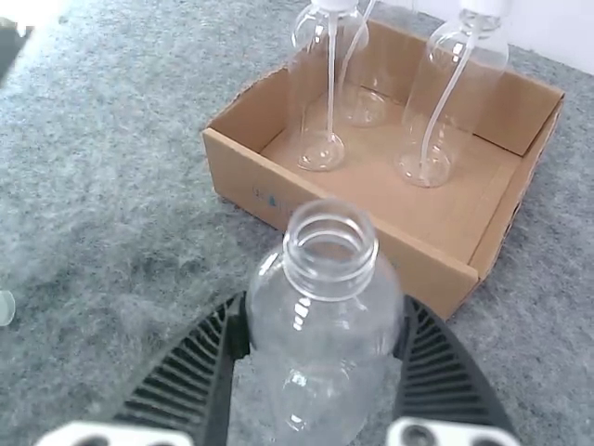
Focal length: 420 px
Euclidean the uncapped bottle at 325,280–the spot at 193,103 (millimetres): 261
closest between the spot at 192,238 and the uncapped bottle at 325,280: uncapped bottle at 325,280
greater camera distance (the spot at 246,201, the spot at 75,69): spot at 75,69
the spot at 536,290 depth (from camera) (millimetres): 246
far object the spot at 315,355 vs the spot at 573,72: spot at 573,72
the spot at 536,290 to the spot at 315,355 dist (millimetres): 190
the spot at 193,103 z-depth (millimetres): 321
